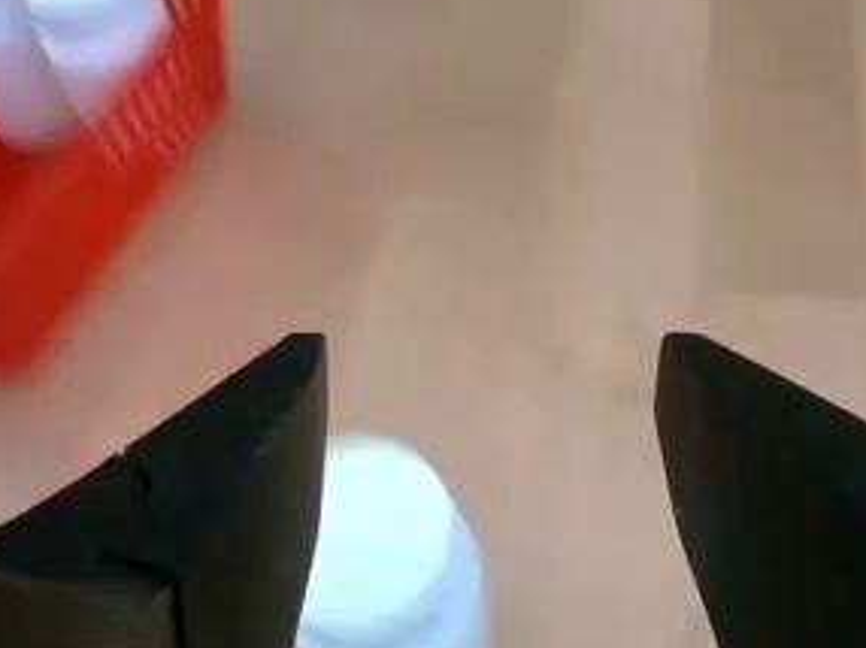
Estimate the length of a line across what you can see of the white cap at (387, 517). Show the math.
True size ~ 3.5 cm
Opposite edges: (369, 639), (399, 444)
Apparent size = sqrt((399 - 369)**2 + (639 - 444)**2) = 197 px
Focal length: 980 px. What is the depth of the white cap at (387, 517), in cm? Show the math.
Distance = focal length * true size / apparent size = 980 * 3.5 / 197 = 17.4 cm
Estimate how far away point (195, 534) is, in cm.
6.3
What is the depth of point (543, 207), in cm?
30.8
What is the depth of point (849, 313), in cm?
27.1
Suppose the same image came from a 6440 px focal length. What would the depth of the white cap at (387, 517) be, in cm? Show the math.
Distance = focal length * true size / apparent size = 6440 * 3.5 / 197 = 114.4 cm
